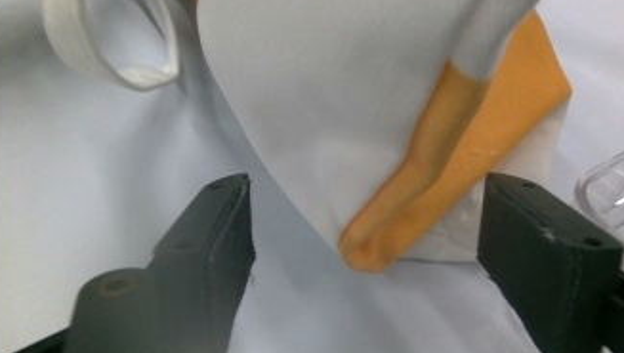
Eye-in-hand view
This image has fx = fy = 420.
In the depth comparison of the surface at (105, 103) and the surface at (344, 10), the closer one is the surface at (344, 10).
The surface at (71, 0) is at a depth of 15.2 centimeters.
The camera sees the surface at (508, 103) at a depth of 15.7 centimeters.
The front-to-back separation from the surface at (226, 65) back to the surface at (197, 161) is 10.8 centimeters.
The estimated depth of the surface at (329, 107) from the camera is 11.0 centimeters.
